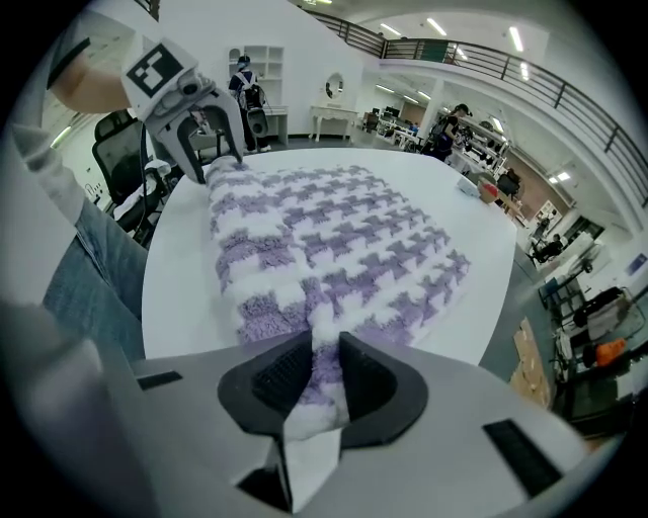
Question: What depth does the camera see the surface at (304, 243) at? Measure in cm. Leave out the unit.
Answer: 15.1

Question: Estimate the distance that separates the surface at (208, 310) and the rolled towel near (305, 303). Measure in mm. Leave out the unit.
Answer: 83

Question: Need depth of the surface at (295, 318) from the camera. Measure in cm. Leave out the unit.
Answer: 10.7

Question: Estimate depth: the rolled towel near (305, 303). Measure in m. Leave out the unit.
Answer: 0.111

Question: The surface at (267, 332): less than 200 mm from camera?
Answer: Yes

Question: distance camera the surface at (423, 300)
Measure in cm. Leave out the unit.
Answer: 12.7

